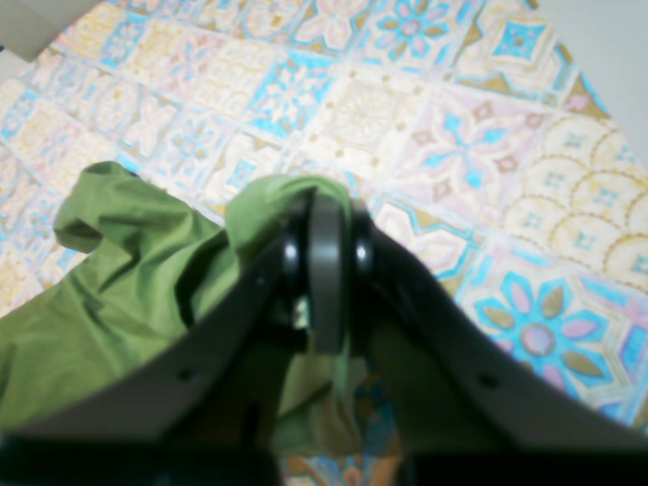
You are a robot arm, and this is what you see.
[request] Need the farther of the spot at pixel column 426, row 351 and the patterned cloth near column 477, row 136 from the camera.
[reply] the patterned cloth near column 477, row 136
[request] Kindly provide the distance between the spot at pixel column 426, row 351 and the patterned cloth near column 477, row 136. (Unit: inches) A rough figure will do.
[reply] approximately 9 inches
[request] What is the distance between the spot at pixel column 478, row 90 and the spot at pixel column 324, row 113, measured point to point (inches)? A rough figure will do.
[reply] approximately 5 inches
